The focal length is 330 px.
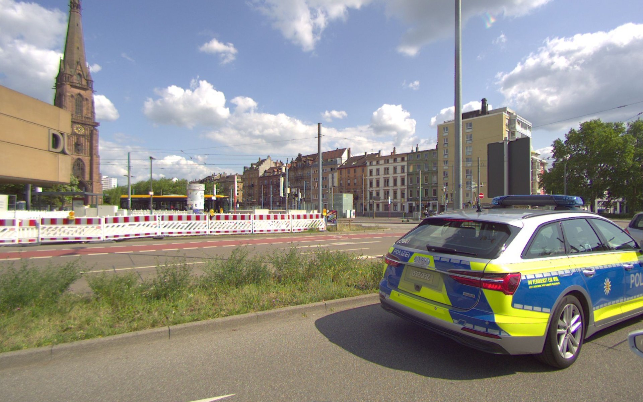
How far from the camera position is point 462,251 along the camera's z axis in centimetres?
346

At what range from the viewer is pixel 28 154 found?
19332mm

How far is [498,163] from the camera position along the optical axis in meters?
9.61

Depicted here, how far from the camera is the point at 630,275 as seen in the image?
151 inches

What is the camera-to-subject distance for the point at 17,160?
736 inches

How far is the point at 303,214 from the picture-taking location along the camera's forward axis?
18475mm

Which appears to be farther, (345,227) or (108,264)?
(345,227)

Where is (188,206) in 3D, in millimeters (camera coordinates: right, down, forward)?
(-8651, 169, 21029)

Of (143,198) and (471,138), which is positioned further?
(471,138)

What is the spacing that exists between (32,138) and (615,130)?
9566 cm

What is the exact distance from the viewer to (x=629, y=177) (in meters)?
66.8

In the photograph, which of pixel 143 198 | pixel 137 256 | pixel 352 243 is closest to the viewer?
pixel 137 256

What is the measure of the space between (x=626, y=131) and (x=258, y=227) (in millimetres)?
86784

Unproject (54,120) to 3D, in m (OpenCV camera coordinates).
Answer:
(-17.39, -5.14, 21.27)

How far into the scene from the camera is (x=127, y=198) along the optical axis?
34.8 metres

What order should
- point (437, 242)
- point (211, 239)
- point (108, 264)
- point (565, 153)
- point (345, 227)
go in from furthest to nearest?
point (565, 153)
point (345, 227)
point (211, 239)
point (108, 264)
point (437, 242)

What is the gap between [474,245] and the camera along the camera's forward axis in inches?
132

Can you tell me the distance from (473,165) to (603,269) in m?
82.1

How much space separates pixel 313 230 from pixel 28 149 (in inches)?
687

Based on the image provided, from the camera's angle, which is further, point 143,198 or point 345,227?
point 143,198

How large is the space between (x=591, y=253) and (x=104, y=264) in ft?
31.8

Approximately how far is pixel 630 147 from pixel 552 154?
1298 cm

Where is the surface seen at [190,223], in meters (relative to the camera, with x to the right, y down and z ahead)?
(-8.48, 1.20, 20.90)
